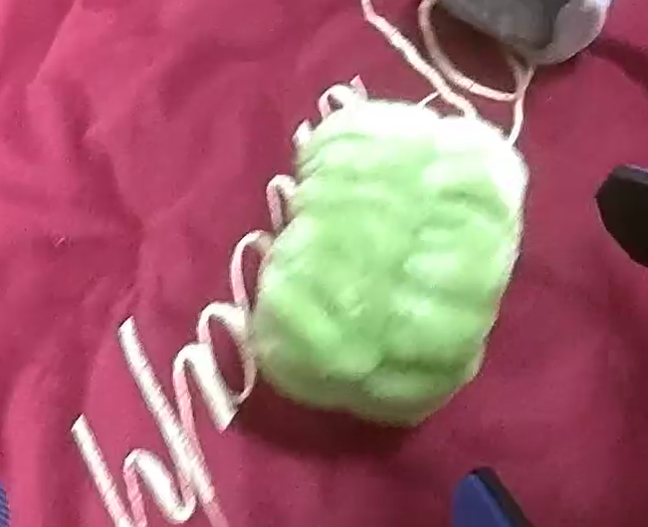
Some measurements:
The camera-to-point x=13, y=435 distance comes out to 16.6cm.
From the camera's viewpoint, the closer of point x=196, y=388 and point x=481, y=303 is point x=481, y=303.
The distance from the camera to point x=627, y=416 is 17.1cm.
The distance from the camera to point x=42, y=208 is 19.1cm.
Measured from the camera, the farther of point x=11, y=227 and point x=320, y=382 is point x=11, y=227.
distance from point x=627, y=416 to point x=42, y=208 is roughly 20.3cm
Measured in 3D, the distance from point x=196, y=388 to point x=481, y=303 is 8.7cm.
